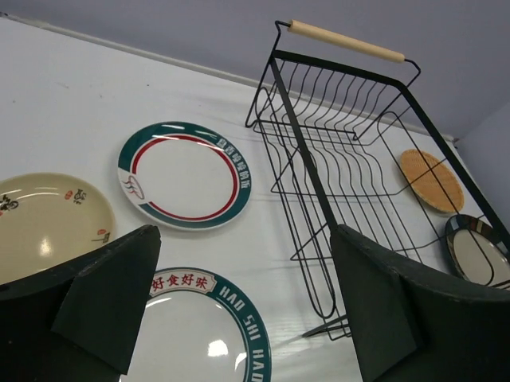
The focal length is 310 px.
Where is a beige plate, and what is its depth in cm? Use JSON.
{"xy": [427, 189], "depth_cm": 69.5}
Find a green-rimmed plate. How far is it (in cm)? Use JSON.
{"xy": [183, 174], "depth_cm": 48.4}
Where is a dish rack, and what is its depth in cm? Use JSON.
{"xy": [337, 123], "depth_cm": 73.3}
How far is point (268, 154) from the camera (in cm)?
57.9
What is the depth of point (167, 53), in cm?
63.5
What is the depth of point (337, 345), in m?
0.424
